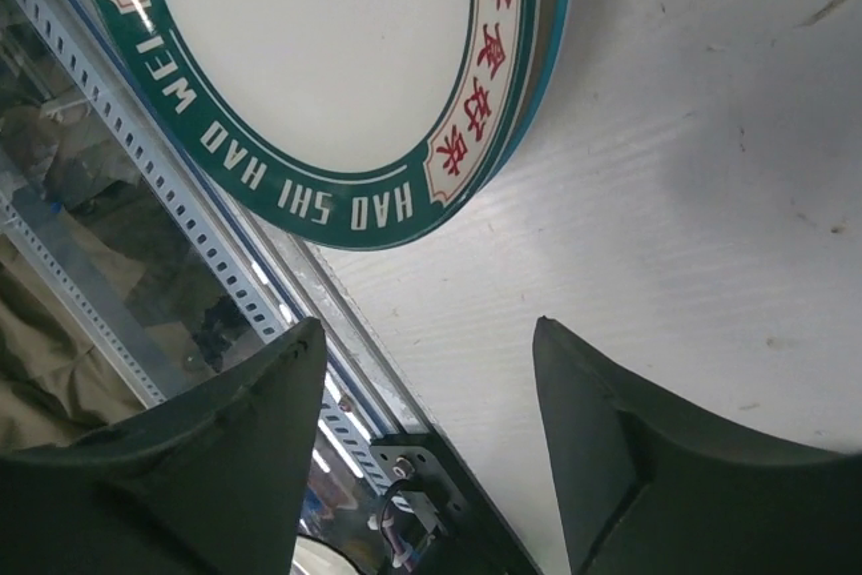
Input: Measured only along the gripper's pointing direction, how far away from the fingertips is the plate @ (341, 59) in cm?
Output: 9.8 centimeters.
Input: Does the plate appear on the left or right relative to the tool tip?
Output: Left.
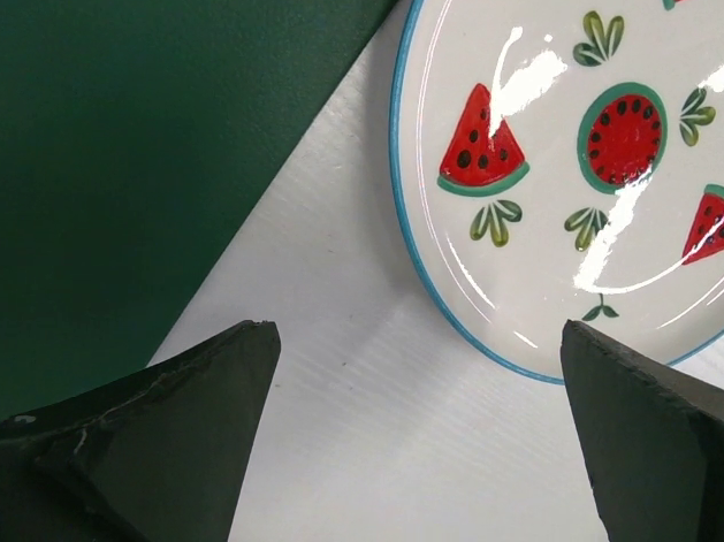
Input: Measured only along the gripper's pointing direction, how far away from the fingertips is the plate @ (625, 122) in cm?
Output: 8.5 centimeters.
Input: Does the plate appear on the left or right relative to the tool tip?
Output: Right.
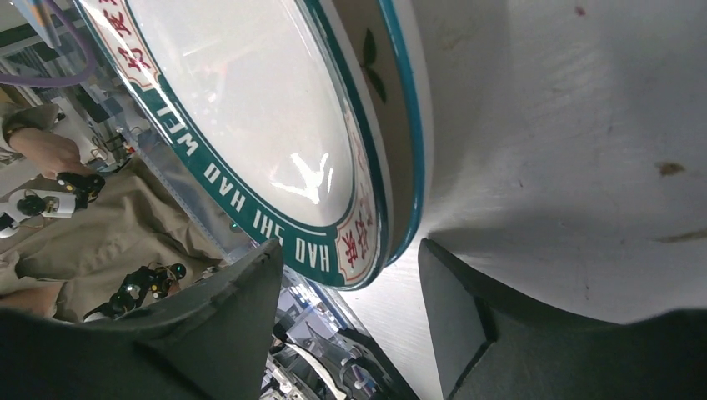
Input: Measured only along the gripper's pointing direction, how far away from the fingertips is the plate @ (234, 70) in cm?
Output: 5.7 centimeters.
Input: Does the plate @ (234, 70) appear on the left or right relative to the tool tip?
Output: Left.
